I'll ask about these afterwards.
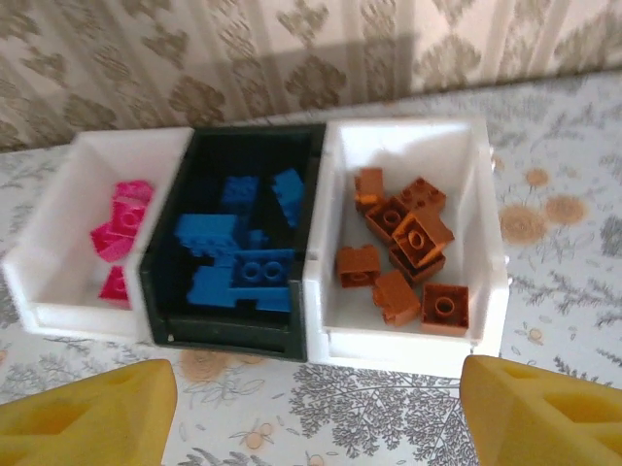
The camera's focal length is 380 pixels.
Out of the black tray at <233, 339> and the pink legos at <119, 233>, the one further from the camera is the pink legos.
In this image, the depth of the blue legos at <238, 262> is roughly 28 cm.
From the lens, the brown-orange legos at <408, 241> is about 29 cm away.
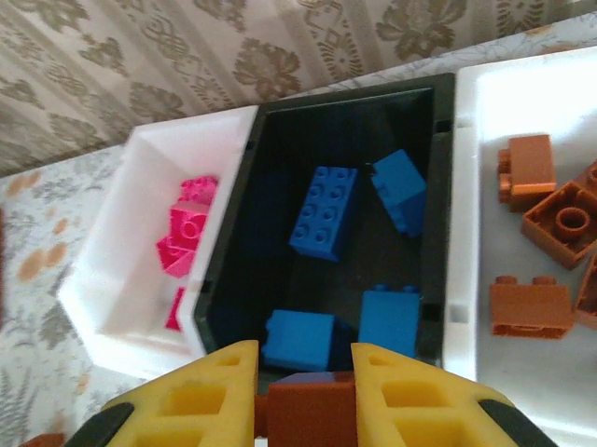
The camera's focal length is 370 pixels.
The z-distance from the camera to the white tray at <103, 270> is 26 cm.
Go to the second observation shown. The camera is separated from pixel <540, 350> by 18 cm.
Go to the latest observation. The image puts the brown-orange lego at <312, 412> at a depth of 7 cm.
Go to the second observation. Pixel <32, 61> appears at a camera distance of 36 cm.
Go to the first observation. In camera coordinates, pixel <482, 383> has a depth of 8 cm.
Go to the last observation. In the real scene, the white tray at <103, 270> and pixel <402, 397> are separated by 25 cm, point to point.
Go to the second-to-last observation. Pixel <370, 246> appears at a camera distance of 30 cm.
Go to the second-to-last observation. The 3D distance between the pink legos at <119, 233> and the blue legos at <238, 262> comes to 13 cm.
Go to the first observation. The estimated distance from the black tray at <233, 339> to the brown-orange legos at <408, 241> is 15 cm.
